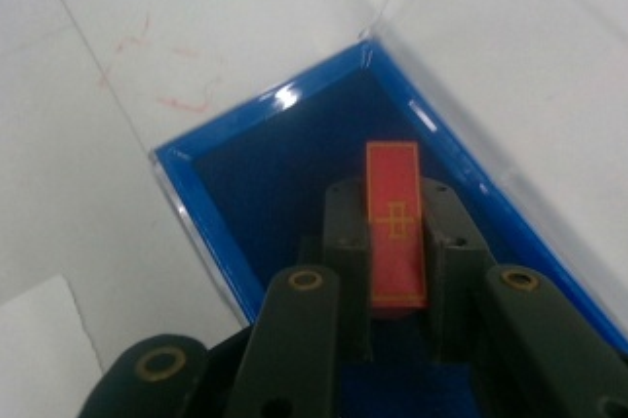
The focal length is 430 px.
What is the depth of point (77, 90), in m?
0.156
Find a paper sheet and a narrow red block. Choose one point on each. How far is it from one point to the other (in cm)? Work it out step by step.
Paper sheet: at (16, 366), depth ≈ 12.2 cm
Narrow red block: at (392, 174), depth ≈ 9.2 cm
Difference in the image plane ≈ 11.9 cm
Depth difference = 12.2 − 9.2 = 3.0 cm
Distance = √(difference in the image plane² + depth difference²) = √(11.9² + 3.0²) = 12.3 cm
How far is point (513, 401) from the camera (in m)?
0.060
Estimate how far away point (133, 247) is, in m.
0.136
